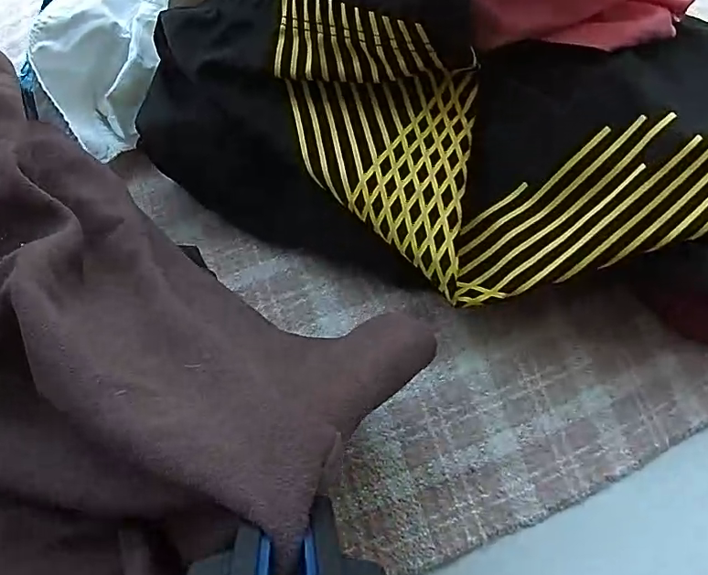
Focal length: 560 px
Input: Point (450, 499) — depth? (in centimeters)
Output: 22.7
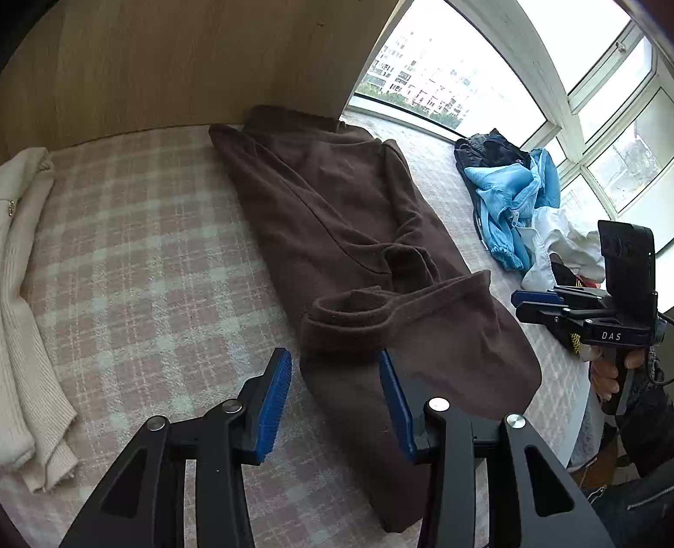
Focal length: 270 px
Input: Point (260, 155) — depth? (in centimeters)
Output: 24.9
